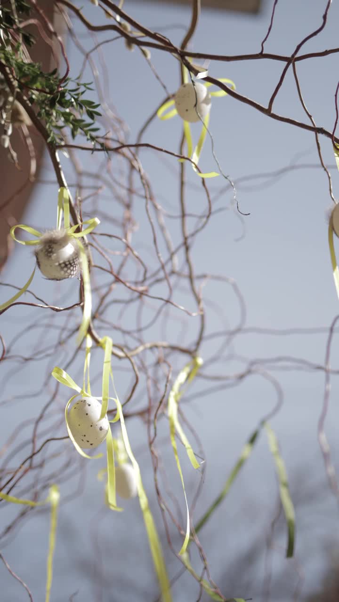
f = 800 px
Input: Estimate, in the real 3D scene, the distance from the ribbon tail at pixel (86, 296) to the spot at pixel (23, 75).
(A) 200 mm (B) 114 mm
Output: A
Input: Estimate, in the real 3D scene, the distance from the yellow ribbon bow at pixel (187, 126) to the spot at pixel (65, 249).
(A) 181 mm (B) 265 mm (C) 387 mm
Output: A
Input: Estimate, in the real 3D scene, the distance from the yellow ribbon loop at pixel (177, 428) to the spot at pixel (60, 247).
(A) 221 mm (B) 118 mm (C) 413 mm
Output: A
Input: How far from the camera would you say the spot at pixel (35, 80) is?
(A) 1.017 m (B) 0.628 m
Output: B
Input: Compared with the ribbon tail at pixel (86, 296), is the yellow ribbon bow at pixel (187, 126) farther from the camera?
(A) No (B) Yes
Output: B
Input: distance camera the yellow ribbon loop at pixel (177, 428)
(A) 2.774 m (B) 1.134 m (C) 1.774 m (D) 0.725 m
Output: D
